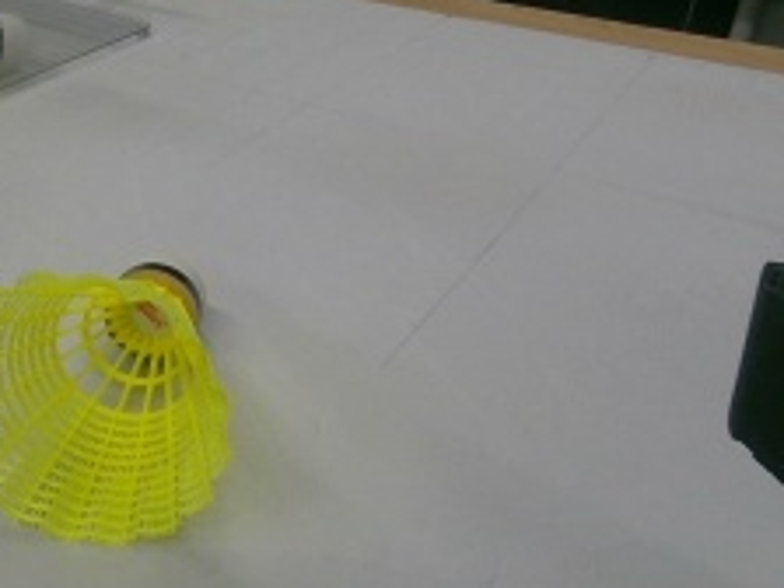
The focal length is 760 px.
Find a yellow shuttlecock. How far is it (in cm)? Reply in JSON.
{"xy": [103, 460], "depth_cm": 18.5}
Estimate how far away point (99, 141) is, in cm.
33.1
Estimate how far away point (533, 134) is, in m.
0.325
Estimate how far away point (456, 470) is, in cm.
18.4
